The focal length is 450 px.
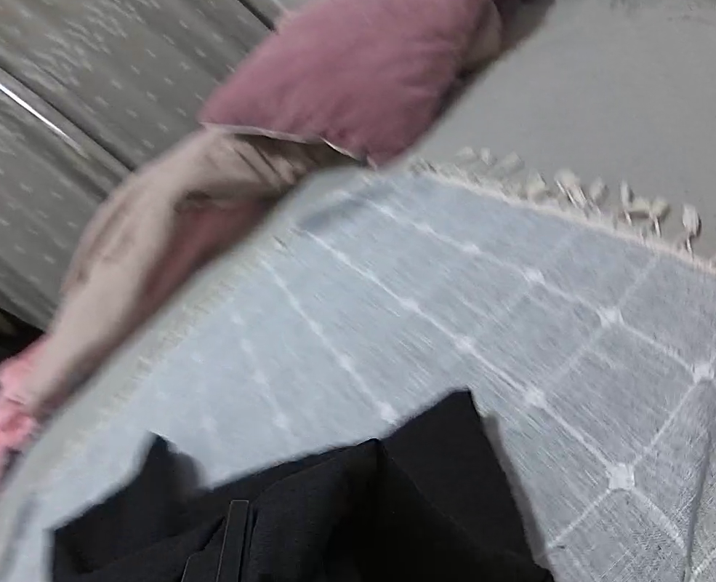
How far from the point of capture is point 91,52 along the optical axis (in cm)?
173.0

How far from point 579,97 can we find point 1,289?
2.516 m

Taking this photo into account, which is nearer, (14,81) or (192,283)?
(192,283)

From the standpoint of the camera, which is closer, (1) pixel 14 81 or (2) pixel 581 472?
(2) pixel 581 472

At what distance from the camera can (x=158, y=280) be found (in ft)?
2.514

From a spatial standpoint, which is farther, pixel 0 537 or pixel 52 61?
pixel 52 61

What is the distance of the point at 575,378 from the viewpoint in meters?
0.227

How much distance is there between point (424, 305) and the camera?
34.6 centimetres

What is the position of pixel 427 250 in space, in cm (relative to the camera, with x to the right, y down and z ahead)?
(6.2, -3.7, 39.5)

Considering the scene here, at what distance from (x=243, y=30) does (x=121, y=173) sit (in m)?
0.980

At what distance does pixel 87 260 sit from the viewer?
1136mm

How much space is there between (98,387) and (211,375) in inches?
16.03

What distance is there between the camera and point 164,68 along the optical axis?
191.9 cm

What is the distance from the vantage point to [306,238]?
571 mm

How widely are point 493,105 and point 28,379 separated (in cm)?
111.7

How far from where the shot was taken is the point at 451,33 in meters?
0.608

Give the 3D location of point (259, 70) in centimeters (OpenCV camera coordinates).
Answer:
(-14.7, -38.7, 69.3)
